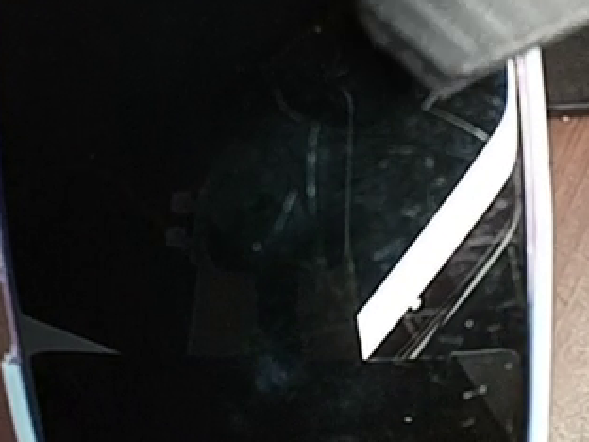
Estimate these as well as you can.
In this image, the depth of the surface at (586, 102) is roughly 28.6 centimeters.
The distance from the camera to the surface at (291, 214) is 7.8 centimeters.
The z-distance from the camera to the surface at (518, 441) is 8.1 centimeters.
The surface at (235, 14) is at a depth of 7.5 centimeters.
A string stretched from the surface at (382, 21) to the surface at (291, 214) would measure 2.6 centimeters.
